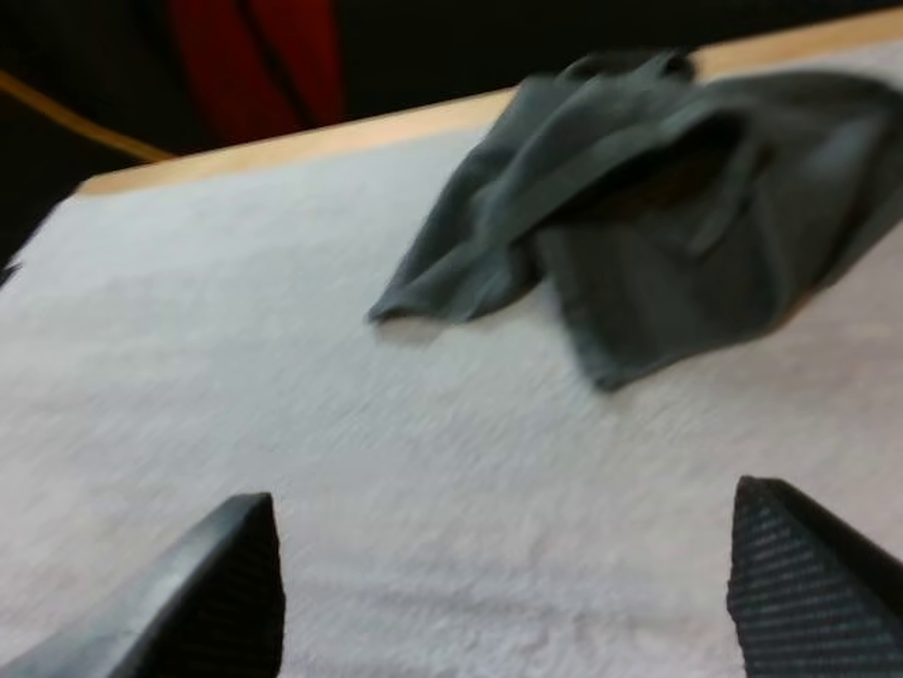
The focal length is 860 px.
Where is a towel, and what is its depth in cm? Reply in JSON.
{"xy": [649, 191], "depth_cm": 51.0}
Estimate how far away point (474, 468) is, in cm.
47.7
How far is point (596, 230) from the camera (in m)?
0.52
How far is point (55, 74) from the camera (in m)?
1.40
